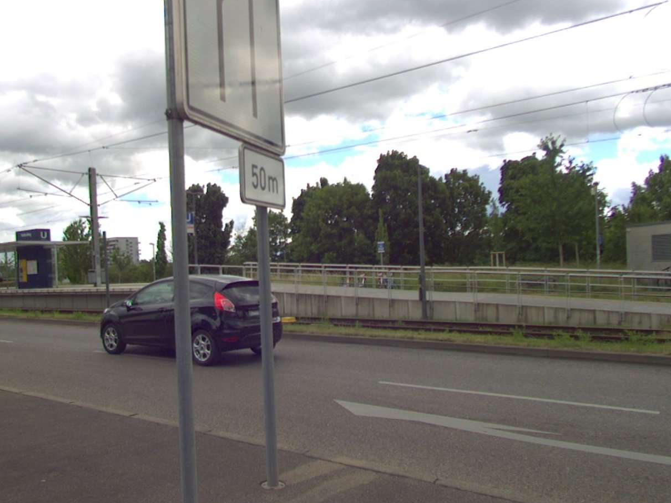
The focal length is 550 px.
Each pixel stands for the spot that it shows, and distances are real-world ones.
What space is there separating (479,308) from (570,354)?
7.54m

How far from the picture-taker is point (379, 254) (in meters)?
38.9

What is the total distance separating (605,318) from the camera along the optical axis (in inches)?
615

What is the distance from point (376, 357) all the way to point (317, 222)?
3438 centimetres

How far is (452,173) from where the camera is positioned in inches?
1944

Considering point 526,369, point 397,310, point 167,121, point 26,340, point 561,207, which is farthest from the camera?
point 561,207

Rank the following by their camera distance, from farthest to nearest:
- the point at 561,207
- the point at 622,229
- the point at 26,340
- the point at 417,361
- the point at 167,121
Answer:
the point at 622,229 → the point at 561,207 → the point at 26,340 → the point at 417,361 → the point at 167,121

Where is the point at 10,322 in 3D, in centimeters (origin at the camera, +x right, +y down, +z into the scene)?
(-1110, 236, 1752)

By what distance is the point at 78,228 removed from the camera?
49.1 metres

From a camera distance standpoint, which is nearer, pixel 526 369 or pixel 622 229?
pixel 526 369

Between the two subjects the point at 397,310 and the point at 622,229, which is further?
the point at 622,229

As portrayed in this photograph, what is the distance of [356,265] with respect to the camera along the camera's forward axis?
75.7 ft

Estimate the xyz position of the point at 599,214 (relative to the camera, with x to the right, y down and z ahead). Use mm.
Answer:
(13651, -1864, 31699)

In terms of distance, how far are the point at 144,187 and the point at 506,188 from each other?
87.8 feet

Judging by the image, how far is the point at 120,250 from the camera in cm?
4780

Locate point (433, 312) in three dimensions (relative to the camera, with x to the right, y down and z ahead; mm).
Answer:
(2958, 1845, 17741)

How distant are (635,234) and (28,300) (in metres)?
33.2

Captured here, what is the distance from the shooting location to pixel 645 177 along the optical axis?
1782 inches

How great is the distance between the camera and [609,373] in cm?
820

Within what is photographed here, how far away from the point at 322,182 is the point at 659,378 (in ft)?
145

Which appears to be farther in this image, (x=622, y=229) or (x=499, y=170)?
(x=499, y=170)

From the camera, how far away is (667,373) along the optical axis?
8.07 meters

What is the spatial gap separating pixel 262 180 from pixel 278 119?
0.47 metres
